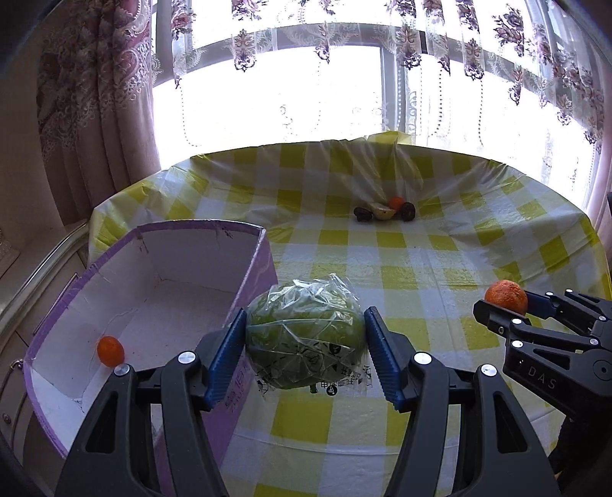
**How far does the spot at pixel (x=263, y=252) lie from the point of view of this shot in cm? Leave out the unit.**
24.5

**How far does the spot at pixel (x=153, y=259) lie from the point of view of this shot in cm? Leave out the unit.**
34.6

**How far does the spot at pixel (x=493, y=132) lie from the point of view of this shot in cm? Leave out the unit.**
43.6

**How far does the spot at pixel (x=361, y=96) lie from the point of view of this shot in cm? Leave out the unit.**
53.6

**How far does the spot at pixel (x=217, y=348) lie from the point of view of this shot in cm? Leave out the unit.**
7.9

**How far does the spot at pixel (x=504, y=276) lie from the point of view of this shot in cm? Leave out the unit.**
31.8

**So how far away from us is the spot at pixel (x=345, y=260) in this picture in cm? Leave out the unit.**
40.2

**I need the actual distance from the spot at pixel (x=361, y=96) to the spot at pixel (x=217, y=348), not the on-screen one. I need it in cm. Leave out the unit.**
68.3

